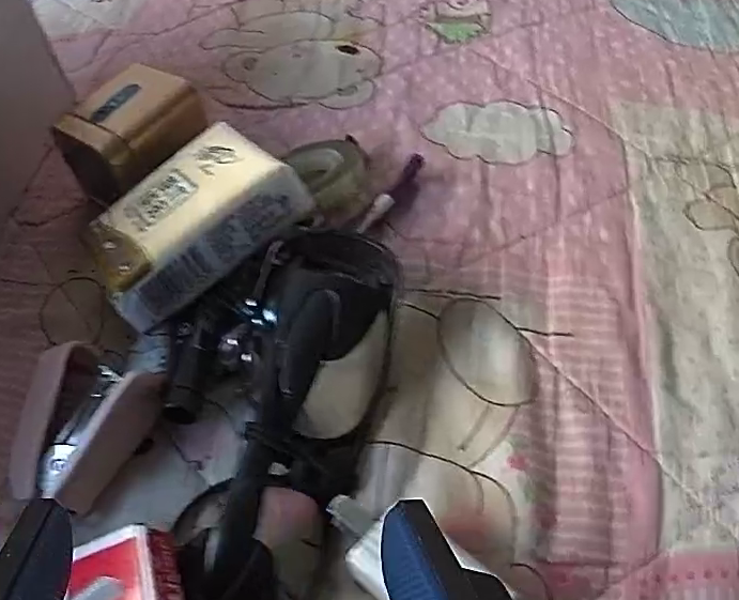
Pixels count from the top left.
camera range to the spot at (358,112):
12.0 in
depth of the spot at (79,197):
11.4 in
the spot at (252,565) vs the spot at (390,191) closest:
the spot at (252,565)
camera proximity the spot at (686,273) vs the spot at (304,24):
the spot at (686,273)
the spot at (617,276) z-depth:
9.5 in
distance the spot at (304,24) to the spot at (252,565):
11.7 in
